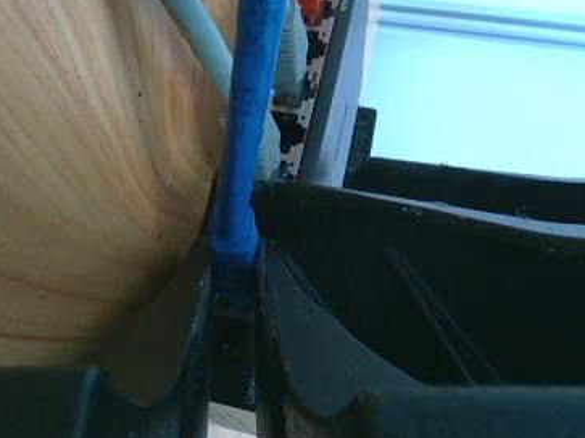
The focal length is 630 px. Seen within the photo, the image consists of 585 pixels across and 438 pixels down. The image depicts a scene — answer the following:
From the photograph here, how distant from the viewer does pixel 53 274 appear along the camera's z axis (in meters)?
0.090

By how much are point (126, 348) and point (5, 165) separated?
3.0 cm

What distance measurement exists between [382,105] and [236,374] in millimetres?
673

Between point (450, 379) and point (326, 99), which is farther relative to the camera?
point (326, 99)

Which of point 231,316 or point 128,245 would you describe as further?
point 231,316

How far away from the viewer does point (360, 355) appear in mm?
87

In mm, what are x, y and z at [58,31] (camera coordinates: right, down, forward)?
(-31, -25, 78)

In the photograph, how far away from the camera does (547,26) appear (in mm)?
754

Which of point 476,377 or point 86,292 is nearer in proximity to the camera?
point 86,292

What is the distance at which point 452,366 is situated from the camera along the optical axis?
0.433ft

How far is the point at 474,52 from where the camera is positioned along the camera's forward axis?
780 millimetres

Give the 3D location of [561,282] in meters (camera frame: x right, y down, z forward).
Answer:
(0.050, 0.012, 0.123)

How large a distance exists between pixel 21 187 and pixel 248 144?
0.041m

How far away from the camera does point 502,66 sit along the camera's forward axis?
2.538 feet

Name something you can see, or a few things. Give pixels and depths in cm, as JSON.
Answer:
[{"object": "blue plug", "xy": [237, 247], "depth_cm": 12.6}]

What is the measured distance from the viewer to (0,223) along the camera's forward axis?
0.074m

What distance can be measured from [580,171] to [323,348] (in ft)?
2.413

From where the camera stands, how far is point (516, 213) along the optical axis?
20.6cm
